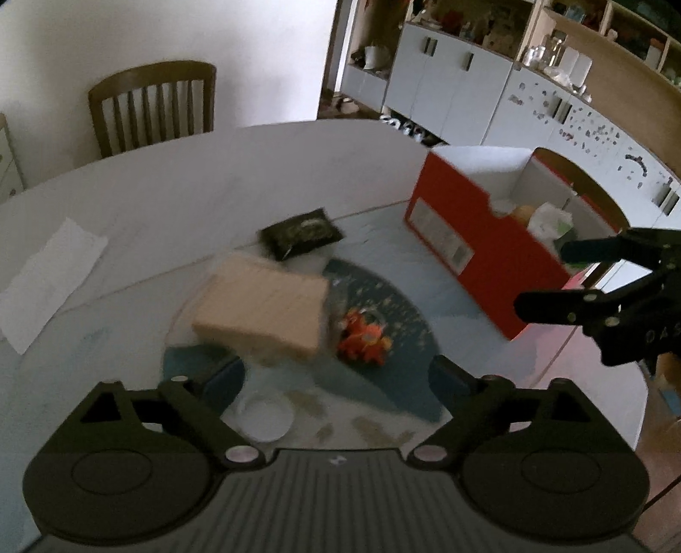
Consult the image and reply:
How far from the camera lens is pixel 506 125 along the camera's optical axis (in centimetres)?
169.5

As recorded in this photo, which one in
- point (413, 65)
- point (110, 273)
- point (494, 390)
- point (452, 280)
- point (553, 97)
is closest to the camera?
point (494, 390)

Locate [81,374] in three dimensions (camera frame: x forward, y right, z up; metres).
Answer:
(0.201, -0.225, -0.083)

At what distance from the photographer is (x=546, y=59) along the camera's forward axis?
140.5cm

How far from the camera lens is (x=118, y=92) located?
0.733 meters

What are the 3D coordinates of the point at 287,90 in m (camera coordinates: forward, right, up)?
(1.161, -0.219, 0.773)

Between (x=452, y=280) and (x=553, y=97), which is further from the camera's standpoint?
(x=553, y=97)

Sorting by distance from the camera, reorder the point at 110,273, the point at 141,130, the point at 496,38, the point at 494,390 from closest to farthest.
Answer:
the point at 494,390, the point at 110,273, the point at 141,130, the point at 496,38

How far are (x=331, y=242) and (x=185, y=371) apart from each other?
19.2cm

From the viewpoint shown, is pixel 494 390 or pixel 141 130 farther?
pixel 141 130

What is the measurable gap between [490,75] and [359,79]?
132.2cm

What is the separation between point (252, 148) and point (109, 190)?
0.233m

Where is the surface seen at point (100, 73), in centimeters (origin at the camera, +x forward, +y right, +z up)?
(66.4, -77.6, 66.8)

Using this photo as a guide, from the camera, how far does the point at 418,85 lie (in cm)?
210.8

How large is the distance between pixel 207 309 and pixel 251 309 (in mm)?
37

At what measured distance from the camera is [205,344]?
0.821 ft

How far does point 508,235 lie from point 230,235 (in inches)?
11.40

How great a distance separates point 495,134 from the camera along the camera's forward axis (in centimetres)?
178.7

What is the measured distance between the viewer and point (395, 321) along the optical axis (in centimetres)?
30.2

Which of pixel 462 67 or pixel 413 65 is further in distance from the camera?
pixel 413 65

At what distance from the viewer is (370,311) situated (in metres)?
0.304

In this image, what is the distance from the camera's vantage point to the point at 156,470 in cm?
4.8

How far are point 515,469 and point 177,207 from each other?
407 millimetres
